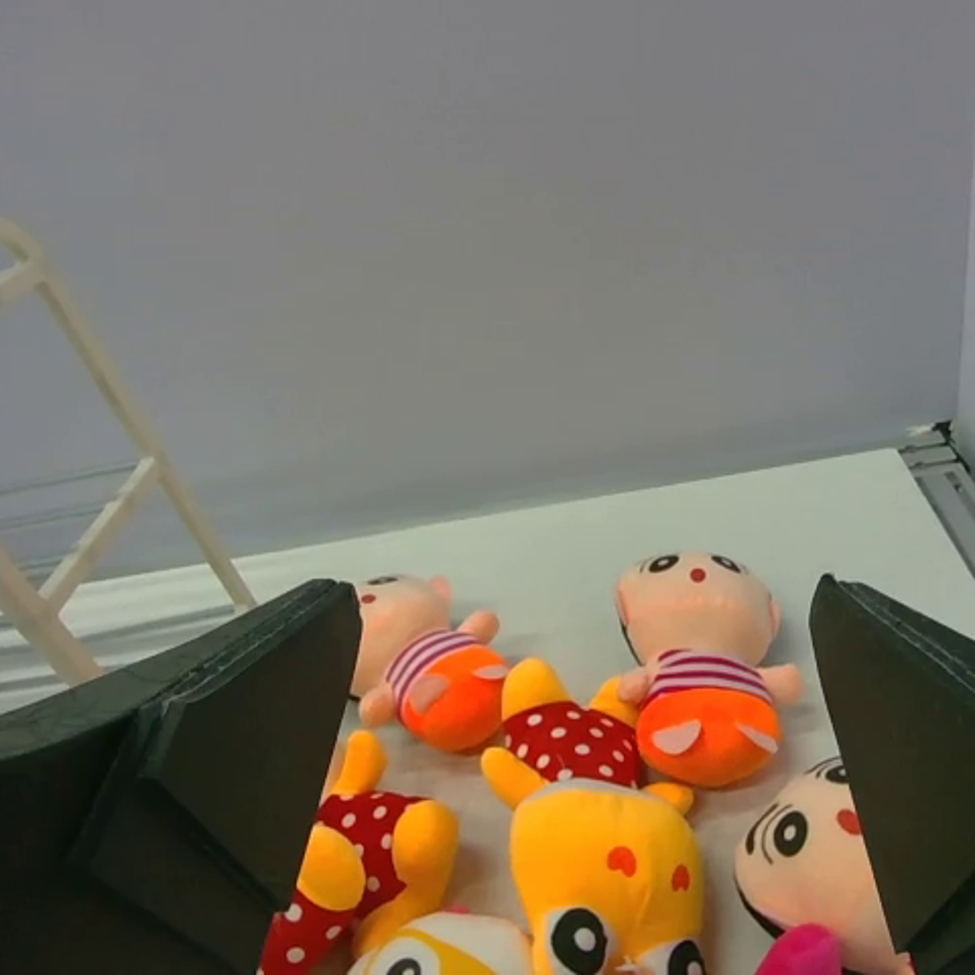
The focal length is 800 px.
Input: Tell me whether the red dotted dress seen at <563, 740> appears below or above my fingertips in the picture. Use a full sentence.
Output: In the picture, the red dotted dress seen at <563, 740> is below the fingertips.
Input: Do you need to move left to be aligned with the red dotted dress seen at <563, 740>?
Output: yep
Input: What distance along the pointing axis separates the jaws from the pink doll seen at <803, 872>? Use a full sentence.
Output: The approach-axis offset between the TCP and the pink doll seen at <803, 872> is 0.020 m.
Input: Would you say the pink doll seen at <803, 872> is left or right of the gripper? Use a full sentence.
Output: Compared with the jaws, the pink doll seen at <803, 872> is off to the right.
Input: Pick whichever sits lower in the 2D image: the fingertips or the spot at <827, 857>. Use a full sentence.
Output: In the 2D image, the spot at <827, 857> appears lower than the fingertips.
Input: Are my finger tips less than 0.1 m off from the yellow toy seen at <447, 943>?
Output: nope
